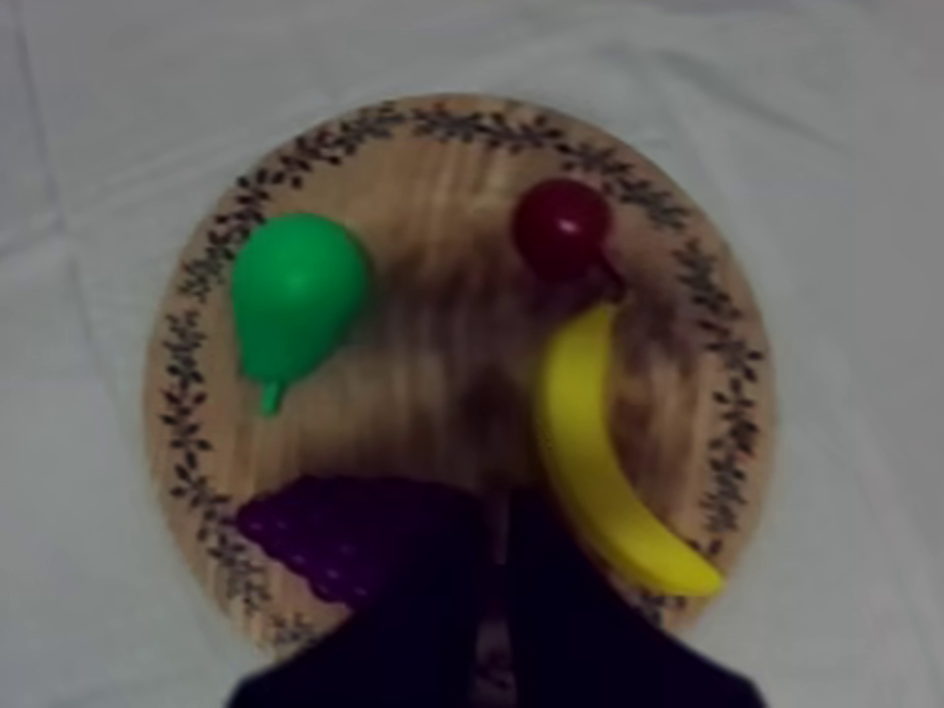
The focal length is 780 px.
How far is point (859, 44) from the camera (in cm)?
42.6
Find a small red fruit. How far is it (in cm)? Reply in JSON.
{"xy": [559, 224], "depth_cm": 34.3}
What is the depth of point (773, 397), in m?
0.364
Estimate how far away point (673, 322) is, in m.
0.374
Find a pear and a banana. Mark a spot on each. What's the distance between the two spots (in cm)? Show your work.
Pear: pixel (298, 288), depth ≈ 31.5 cm
Banana: pixel (603, 467), depth ≈ 32.9 cm
Offset in the image plane ≈ 14.9 cm
Depth offset = 32.9 - 31.5 = 1.4 cm
Straight-line distance = √(offset in the image plane² + depth offset²) = √(14.9² + 1.4²) = 15.0 cm
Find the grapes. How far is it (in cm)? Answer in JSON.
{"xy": [336, 531], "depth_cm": 30.3}
